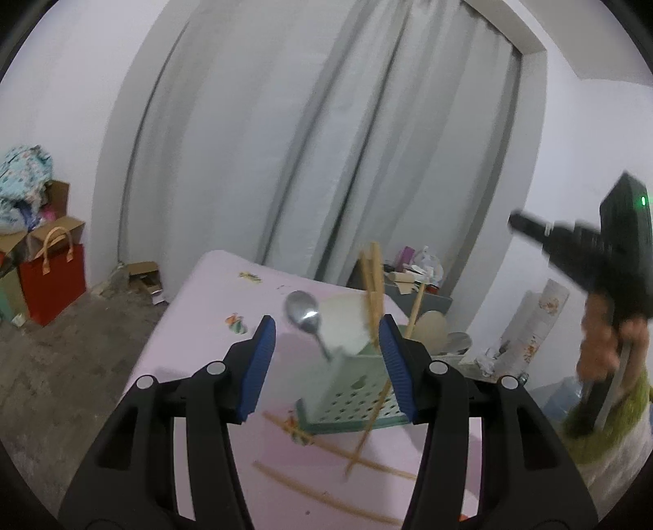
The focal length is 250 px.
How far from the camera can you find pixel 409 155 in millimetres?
1234

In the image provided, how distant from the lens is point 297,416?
0.267 meters

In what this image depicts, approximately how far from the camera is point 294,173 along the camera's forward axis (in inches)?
39.34

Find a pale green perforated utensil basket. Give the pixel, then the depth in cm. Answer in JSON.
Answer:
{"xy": [350, 401], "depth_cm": 24.0}

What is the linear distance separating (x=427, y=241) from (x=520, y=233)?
4.594 ft

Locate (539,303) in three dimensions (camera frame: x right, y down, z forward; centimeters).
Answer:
(135.8, 28.3, 116.8)

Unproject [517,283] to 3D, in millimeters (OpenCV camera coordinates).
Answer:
(1238, 157, 1291)

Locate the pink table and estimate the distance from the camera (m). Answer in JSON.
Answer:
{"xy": [212, 294], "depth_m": 0.447}

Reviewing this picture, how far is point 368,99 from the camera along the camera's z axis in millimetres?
948

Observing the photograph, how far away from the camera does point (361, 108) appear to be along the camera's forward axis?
95.4 cm

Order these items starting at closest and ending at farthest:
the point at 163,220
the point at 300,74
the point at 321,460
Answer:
1. the point at 321,460
2. the point at 300,74
3. the point at 163,220

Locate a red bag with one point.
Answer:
(53, 281)

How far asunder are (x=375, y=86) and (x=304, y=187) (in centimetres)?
59.2

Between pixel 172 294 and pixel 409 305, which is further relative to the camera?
pixel 409 305

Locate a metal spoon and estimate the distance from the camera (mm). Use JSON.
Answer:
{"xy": [304, 316], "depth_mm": 261}

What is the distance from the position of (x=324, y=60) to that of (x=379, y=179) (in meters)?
0.650

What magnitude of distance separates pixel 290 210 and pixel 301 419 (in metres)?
0.870

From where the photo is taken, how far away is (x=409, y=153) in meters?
1.228

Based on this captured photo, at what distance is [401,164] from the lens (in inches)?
48.99

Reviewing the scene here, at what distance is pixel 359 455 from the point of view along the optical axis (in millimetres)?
232

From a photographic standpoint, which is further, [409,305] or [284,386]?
[409,305]
